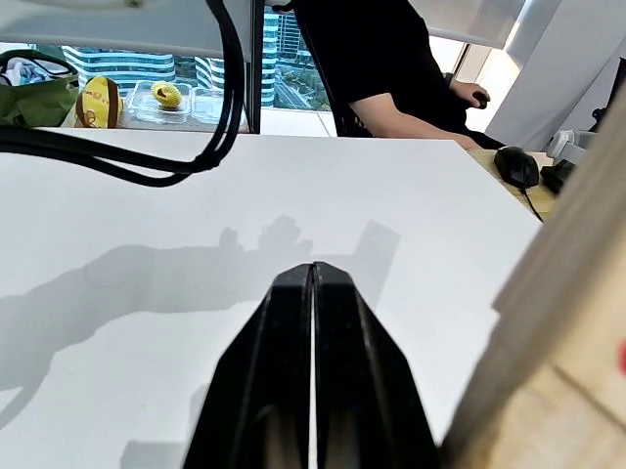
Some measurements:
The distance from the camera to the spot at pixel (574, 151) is 0.490 m.
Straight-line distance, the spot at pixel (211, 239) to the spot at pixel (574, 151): 0.589 m.
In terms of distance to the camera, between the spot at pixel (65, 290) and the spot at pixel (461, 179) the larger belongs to the spot at pixel (461, 179).
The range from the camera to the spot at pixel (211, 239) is 0.307 m.
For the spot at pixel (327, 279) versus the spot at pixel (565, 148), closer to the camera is the spot at pixel (327, 279).
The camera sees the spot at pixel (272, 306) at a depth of 0.072 m.
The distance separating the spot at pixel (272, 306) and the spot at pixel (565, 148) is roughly 0.644 m.
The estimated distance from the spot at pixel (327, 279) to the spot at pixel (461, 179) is 0.481 m.
